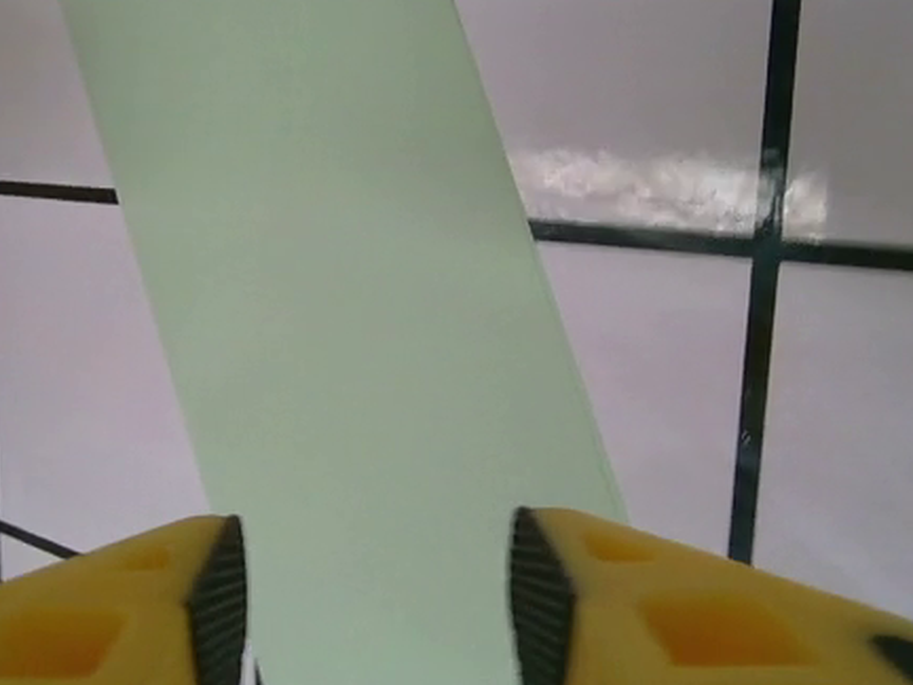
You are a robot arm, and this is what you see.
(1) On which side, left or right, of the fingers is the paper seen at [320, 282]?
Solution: left
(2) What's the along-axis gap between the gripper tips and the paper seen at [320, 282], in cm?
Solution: 8.6
